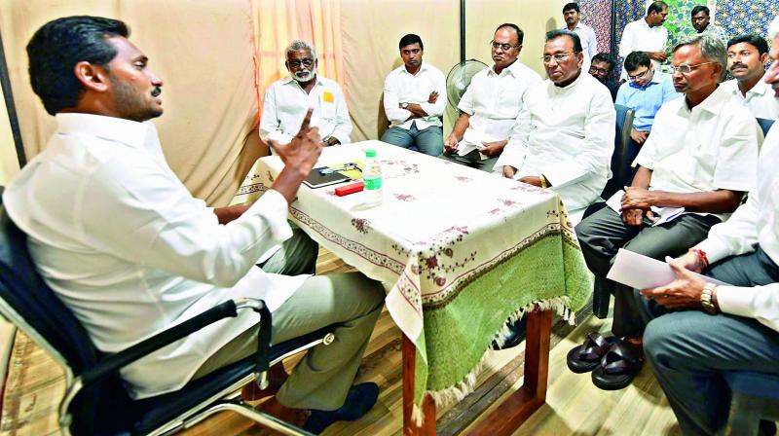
need distance the spot at pixel column 626, row 268 to the plastic water bottle at column 372, row 179
Answer in meters.
0.75 metres
does the black notebook at column 324, row 178 sit further than 4 metres away from the lens
Write 1 for yes and 0 for no.
0
Quick one: depth of the man holding papers at column 674, row 177? Answer in meters.
1.93 metres
I want to know how far the folded paper in hand at column 644, row 272 is from the camera. Answer in meters.
1.46 metres
What depth does the camera see the sandal at column 588, row 352 at? Answer in meters.
1.87 metres
whats closer to the camera the spot at pixel column 43, row 242 or the shirt cuff at column 274, row 214
The spot at pixel column 43, row 242
